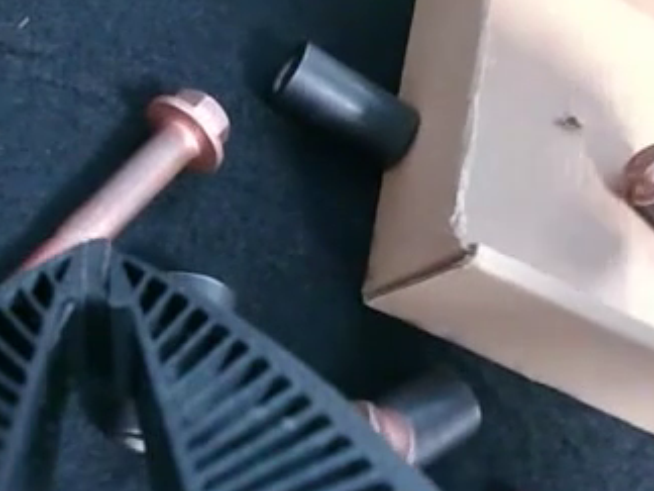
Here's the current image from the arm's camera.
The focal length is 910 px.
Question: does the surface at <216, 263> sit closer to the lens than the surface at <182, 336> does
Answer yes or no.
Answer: no

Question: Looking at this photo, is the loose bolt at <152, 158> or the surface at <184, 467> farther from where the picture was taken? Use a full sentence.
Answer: Depth comparison of the loose bolt at <152, 158> and the surface at <184, 467>: the farther is the loose bolt at <152, 158>.

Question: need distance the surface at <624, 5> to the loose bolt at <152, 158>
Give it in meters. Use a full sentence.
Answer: From the surface at <624, 5> to the loose bolt at <152, 158> it is 0.201 meters.

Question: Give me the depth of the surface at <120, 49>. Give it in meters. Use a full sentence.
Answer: The surface at <120, 49> sits 0.207 meters from the camera.

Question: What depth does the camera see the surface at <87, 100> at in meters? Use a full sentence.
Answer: As far as I can tell, the surface at <87, 100> is 0.197 meters from the camera.

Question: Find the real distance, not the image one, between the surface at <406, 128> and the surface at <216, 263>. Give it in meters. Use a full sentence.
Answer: The actual distance between the surface at <406, 128> and the surface at <216, 263> is close to 0.063 meters.

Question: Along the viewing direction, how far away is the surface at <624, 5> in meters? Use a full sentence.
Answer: The surface at <624, 5> sits 0.326 meters from the camera.

